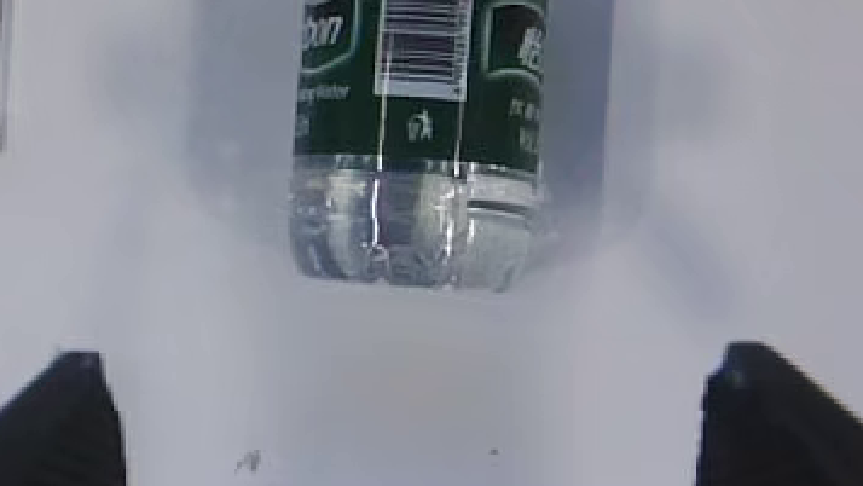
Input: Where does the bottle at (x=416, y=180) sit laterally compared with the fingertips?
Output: The left/right gap between the gripper fingers and the bottle measures 0.6 centimetres right.
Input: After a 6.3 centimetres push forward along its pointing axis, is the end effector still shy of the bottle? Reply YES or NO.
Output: YES
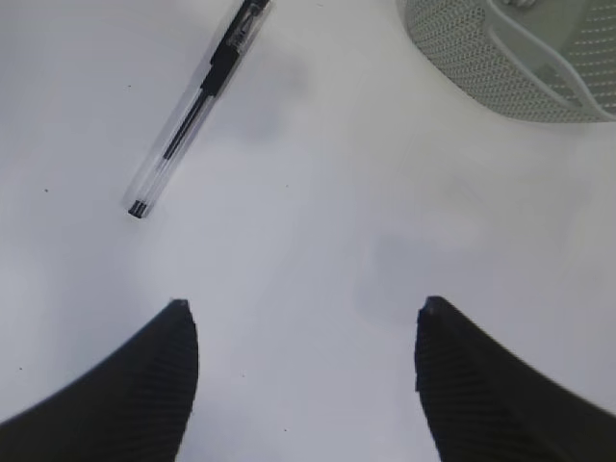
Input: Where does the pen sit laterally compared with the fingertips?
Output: The left/right gap between the gripper fingers and the pen measures 3.2 centimetres left.
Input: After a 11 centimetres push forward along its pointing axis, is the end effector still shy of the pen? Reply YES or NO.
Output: YES
